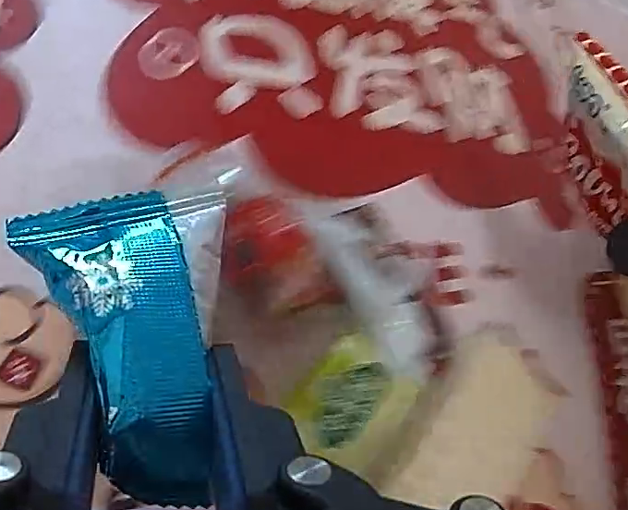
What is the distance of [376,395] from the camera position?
0.212 m

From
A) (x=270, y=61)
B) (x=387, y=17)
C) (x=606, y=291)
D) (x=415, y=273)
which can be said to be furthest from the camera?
(x=387, y=17)

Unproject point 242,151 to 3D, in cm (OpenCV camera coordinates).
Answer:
(-3.3, -4.8, 26.1)

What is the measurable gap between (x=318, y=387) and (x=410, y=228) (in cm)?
10.3

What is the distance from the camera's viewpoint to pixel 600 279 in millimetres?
321

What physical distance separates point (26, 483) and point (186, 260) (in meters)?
0.053

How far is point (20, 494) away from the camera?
0.223ft

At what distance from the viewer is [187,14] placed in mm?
291

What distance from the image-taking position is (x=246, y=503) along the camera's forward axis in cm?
7.6

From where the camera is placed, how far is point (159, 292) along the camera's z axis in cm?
10.2

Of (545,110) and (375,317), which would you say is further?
(545,110)

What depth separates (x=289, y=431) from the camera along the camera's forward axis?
9.4cm

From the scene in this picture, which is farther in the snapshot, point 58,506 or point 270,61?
point 270,61

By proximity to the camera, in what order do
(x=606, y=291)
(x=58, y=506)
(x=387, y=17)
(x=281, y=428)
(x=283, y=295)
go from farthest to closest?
(x=387, y=17), (x=606, y=291), (x=283, y=295), (x=281, y=428), (x=58, y=506)

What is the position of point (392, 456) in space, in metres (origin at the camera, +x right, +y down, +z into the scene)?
(0.034, 0.078, 0.213)

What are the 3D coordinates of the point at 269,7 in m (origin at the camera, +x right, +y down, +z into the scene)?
(-0.021, -0.146, 0.316)

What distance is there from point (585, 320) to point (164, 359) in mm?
276

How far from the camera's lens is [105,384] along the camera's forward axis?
0.309 ft

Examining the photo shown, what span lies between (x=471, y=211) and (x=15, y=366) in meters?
0.234

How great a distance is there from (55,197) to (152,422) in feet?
0.503

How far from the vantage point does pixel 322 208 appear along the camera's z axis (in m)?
0.263

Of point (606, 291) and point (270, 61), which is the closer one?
point (270, 61)

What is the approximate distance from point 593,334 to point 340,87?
20.2 centimetres
